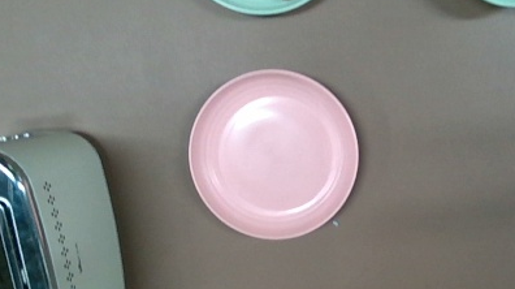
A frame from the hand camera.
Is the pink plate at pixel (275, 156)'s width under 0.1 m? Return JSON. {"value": false}
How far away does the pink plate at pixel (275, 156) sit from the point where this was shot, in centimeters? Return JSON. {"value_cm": 61}
